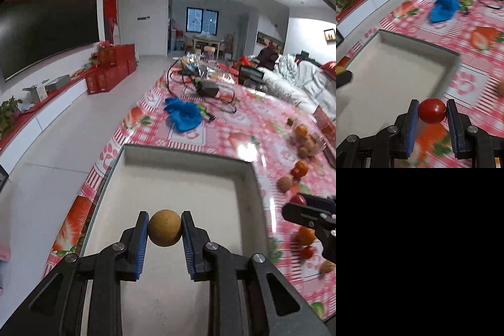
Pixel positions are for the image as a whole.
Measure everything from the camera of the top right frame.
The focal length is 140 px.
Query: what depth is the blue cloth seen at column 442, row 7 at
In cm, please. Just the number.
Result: 33
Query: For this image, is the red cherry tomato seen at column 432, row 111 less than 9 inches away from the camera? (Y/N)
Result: Y
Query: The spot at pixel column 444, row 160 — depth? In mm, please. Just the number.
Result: 170
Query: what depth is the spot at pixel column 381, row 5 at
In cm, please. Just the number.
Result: 150
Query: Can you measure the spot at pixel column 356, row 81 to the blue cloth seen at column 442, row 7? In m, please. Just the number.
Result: 0.29
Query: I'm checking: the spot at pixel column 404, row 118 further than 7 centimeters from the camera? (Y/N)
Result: Y
